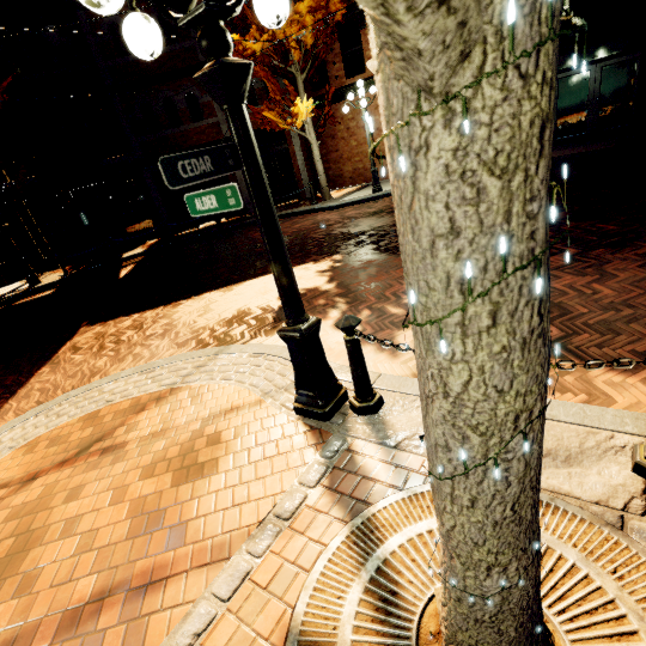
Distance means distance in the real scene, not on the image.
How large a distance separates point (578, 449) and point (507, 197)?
7.91ft

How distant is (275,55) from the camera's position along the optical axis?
1503 centimetres

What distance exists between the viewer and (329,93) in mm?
16274

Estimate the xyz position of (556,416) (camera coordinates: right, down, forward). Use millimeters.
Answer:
(1661, 675, 2679)

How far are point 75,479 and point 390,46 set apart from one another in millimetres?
4099

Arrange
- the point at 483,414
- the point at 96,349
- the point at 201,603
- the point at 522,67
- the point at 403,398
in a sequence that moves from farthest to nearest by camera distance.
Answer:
the point at 96,349, the point at 403,398, the point at 201,603, the point at 483,414, the point at 522,67

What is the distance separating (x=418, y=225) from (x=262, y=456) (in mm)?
2749

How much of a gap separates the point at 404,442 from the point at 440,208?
242 cm

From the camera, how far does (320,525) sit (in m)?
2.36

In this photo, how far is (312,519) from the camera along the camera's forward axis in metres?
2.42

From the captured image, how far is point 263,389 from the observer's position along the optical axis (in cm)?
411

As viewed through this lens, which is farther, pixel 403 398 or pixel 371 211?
pixel 371 211

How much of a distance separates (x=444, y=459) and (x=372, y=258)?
22.9 ft

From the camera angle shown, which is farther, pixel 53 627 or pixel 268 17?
pixel 268 17

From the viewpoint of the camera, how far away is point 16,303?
13178 millimetres

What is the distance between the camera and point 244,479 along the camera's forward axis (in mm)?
2883

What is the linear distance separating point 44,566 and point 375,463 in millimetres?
2416

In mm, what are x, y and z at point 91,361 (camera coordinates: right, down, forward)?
(-3884, 676, 6397)

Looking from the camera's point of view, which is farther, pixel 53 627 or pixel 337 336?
pixel 337 336

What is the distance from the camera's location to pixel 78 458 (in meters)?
3.78

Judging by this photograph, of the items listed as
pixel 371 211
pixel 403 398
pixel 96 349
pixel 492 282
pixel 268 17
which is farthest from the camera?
pixel 371 211

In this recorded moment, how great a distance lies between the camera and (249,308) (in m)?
6.93

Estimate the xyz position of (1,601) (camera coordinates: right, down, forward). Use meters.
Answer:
(-2.10, 1.82, 2.39)
